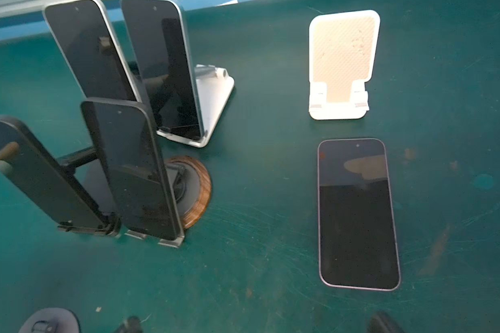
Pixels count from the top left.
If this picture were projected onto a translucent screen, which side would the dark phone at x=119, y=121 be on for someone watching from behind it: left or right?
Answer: Right
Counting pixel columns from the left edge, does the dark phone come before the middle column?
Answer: Yes
